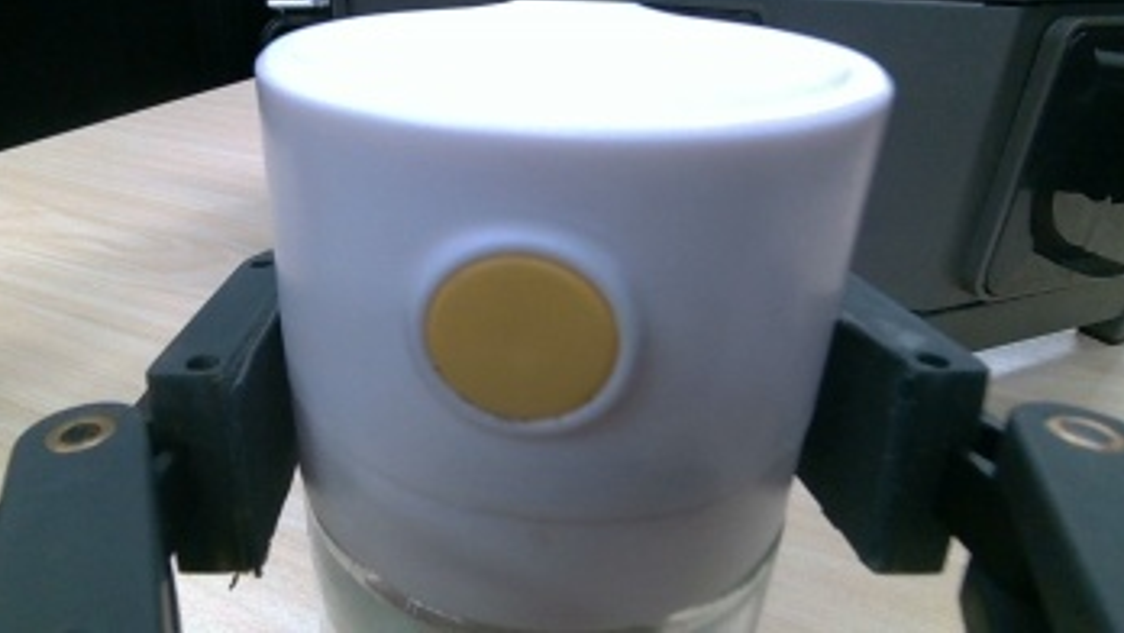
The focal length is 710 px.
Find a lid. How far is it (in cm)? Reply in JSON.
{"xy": [544, 182], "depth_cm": 5.1}
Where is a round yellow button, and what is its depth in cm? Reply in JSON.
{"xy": [521, 340], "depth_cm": 5.6}
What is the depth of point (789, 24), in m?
0.180
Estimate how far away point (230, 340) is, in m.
0.075
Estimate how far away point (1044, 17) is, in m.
0.173
